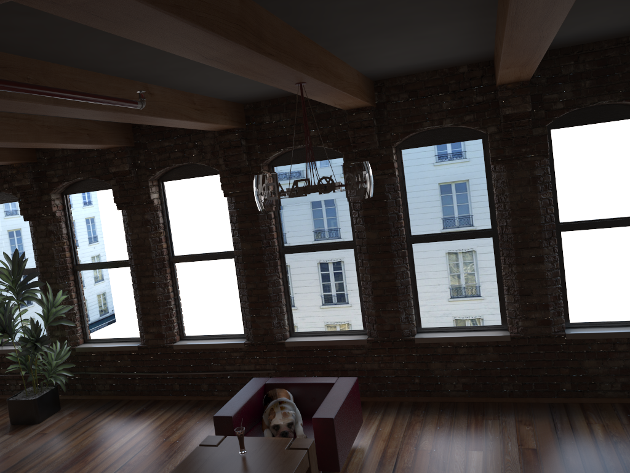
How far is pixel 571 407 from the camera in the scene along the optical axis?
5.23m

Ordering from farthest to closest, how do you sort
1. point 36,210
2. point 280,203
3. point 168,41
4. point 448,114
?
1. point 36,210
2. point 448,114
3. point 280,203
4. point 168,41

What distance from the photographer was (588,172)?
5.28 m

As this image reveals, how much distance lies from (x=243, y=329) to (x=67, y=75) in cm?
388

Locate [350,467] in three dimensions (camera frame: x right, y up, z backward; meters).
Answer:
(0.31, -2.18, -4.66)

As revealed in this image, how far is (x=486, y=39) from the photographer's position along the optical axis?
427 cm

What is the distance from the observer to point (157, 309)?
666 centimetres

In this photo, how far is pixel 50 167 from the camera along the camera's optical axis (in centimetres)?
689

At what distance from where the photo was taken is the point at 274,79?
11.2 feet

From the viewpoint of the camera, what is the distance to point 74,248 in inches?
283

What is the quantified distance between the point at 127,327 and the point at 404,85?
4587 mm

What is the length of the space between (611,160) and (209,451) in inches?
174

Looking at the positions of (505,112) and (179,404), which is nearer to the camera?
(505,112)

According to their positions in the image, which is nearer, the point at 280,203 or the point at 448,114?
the point at 280,203

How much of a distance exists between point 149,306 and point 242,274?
4.39ft

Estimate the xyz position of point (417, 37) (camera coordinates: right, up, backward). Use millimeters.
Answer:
(737, 1246, -3921)

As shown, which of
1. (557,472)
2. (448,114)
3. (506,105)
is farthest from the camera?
(448,114)

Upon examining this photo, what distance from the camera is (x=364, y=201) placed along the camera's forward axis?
18.9ft

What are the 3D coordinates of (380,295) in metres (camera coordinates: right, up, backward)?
(0.70, -0.90, -5.82)

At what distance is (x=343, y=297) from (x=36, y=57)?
3976mm

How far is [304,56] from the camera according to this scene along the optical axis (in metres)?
3.41

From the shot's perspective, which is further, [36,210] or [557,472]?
[36,210]

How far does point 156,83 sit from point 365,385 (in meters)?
3.79
